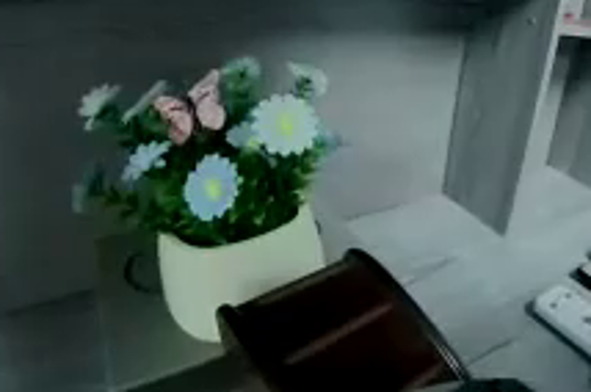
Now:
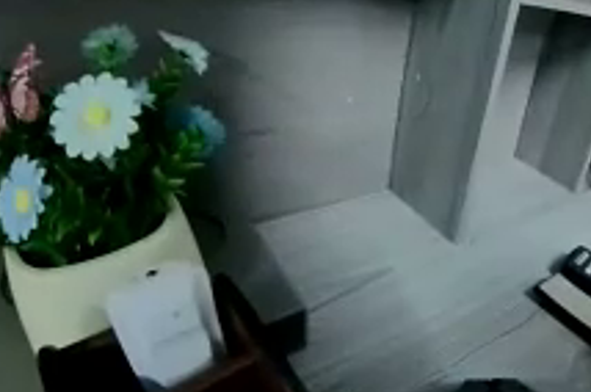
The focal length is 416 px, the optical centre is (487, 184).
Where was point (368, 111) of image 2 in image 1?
[428, 127]
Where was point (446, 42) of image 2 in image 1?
[495, 68]
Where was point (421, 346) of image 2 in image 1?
[488, 318]
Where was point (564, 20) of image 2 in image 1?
[589, 44]
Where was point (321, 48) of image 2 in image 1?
[392, 74]
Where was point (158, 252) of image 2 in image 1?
[293, 236]
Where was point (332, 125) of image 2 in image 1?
[399, 139]
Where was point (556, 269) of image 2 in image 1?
out of view
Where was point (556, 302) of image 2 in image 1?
out of view
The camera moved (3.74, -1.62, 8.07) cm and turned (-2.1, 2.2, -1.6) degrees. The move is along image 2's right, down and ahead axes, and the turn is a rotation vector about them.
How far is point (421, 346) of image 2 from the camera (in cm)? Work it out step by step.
Same point in image 1: (488, 318)
Lens distortion: too large to triangulate
Depth ≈ 33.8 cm
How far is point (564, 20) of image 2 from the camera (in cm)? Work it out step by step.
Same point in image 1: (589, 44)
Lens distortion: too large to triangulate
Depth ≈ 59.2 cm
